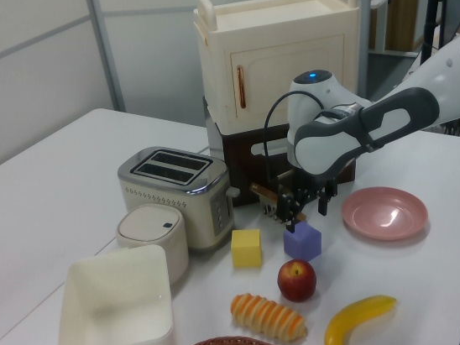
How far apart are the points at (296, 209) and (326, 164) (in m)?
0.250
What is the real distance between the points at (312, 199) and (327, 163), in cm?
26.3
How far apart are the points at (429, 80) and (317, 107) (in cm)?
23.8
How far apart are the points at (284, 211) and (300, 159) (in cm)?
21.2
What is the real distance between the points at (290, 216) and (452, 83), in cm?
46.4
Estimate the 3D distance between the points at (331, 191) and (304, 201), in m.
0.087
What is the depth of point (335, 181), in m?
1.079
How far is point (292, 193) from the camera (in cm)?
103.1
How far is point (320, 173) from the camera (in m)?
0.829
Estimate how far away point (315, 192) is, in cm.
105.2
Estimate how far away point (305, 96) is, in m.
0.889
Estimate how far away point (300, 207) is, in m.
1.040
